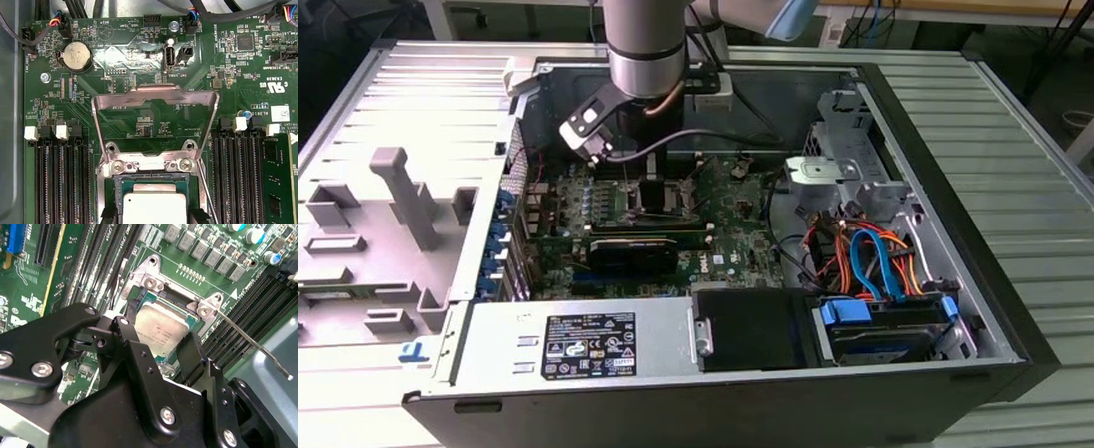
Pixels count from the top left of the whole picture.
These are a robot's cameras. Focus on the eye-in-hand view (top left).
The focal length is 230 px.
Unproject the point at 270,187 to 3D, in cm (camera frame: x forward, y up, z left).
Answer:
(14.8, -4.8, -7.8)

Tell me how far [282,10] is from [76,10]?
0.148 meters

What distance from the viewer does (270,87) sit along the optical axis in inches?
6.65

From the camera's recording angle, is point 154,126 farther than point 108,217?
Yes

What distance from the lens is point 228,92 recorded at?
0.167 m

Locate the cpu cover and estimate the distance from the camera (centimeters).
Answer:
[156, 97], 10.7 centimeters

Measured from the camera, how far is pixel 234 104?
166mm

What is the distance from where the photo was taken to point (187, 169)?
154 millimetres

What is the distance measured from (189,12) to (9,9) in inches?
4.70

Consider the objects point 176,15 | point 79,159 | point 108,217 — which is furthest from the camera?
point 176,15

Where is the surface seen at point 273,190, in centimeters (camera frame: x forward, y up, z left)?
(14.5, -5.0, -7.9)

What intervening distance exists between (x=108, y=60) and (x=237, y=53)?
0.095 m

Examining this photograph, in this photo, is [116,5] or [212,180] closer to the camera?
[212,180]

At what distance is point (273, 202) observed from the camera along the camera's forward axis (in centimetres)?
14.5

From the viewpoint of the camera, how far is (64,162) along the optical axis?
15.2 centimetres

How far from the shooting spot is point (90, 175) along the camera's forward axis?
154 millimetres

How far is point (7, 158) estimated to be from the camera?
13.9 cm

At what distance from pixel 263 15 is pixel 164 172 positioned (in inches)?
5.38
